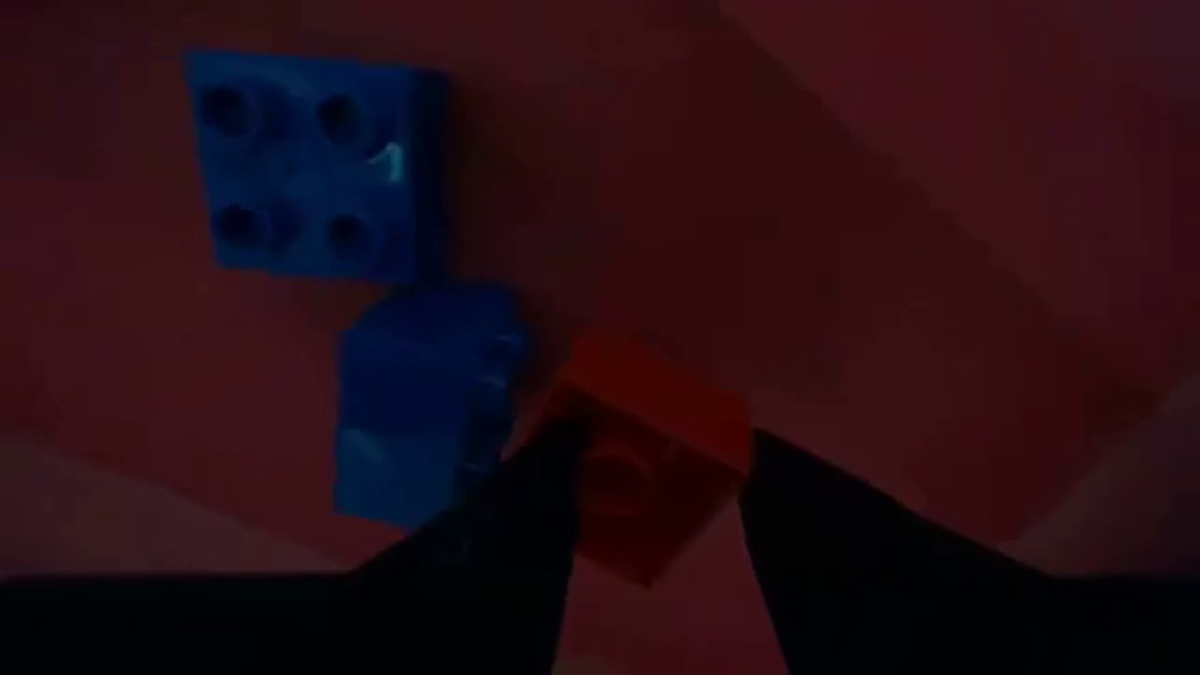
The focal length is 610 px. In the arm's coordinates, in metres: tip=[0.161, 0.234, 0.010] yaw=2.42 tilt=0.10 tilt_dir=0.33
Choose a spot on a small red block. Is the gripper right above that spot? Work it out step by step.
Small red block: pixel (636, 467)
Going straight down, the gripper lands at: (664, 443)
Gap right in the picture ≈ -0.005 m
Gap up in the picture ≈ 0.002 m
Picture right, in the arm's axes = (cos(yaw), sin(yaw)) = (cos(2.42), sin(2.42)) = (-0.751, 0.661)
Picture up, in the arm's axes = (-sin(yaw), cos(yaw)) = (-0.661, -0.751)
Move = gap right × picture right + gap up × picture up = -0.005 × (-0.751, 0.661) + 0.002 × (-0.661, -0.751) = (0.002, -0.005) m
New position = tip + move = (0.161, 0.234) + (0.002, -0.005) = (0.163, 0.229) m
Length of the move = √(0.002² + (-0.005)²) = 0.005 m
Lined up (within 0.02 m)? 0.005 < 0.02, so yes
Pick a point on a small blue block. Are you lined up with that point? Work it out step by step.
Small blue block: pixel (422, 422)
Going straight down, the gripper lands at: (664, 443)
Gap right in the picture ≈ -0.038 m
Gap up in the picture ≈ 0.012 m
Picture right, in the arm's axes = (cos(yaw), sin(yaw)) = (cos(2.42), sin(2.42)) = (-0.751, 0.661)
Picture up, in the arm's axes = (-sin(yaw), cos(yaw)) = (-0.661, -0.751)
Move = gap right × picture right + gap up × picture up = -0.038 × (-0.751, 0.661) + 0.012 × (-0.661, -0.751) = (0.021, -0.034) m
New position = tip + move = (0.161, 0.234) + (0.021, -0.034) = (0.182, 0.200) m
Length of the move = √(0.021² + (-0.034)²) = 0.040 m
Lined up (within 0.02 m)? 0.040 ≥ 0.02, so no
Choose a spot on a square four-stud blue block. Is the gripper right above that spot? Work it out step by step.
Square four-stud blue block: pixel (314, 167)
Going straight down, the gripper lands at: (664, 443)
Gap right in the picture ≈ -0.051 m
Gap up in the picture ≈ 0.048 m
Picture right, in the arm's axes = (cos(yaw), sin(yaw)) = (cos(2.42), sin(2.42)) = (-0.751, 0.661)
Picture up, in the arm's axes = (-sin(yaw), cos(yaw)) = (-0.661, -0.751)
Move = gap right × picture right + gap up × picture up = -0.051 × (-0.751, 0.661) + 0.048 × (-0.661, -0.751) = (0.007, -0.070) m
New position = tip + move = (0.161, 0.234) + (0.007, -0.070) = (0.168, 0.164) m
Length of the move = √(0.007² + (-0.070)²) = 0.070 m
Lined up (within 0.02 m)? 0.070 ≥ 0.02, so no
